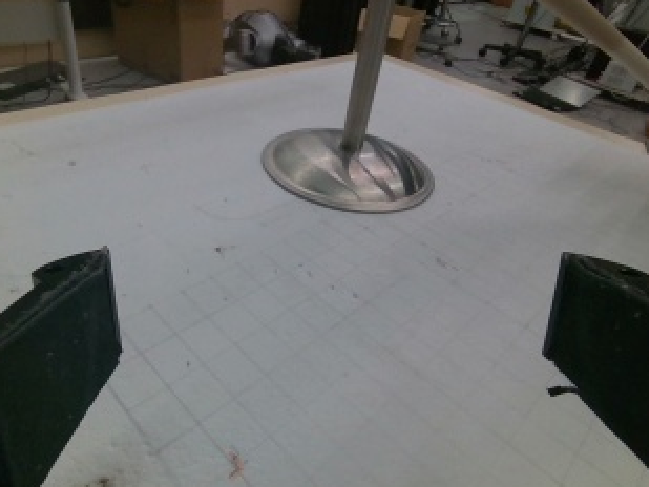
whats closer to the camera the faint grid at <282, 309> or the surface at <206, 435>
The surface at <206, 435>
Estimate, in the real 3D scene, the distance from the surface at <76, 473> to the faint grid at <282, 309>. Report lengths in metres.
0.124 metres
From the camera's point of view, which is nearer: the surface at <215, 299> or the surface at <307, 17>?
The surface at <215, 299>
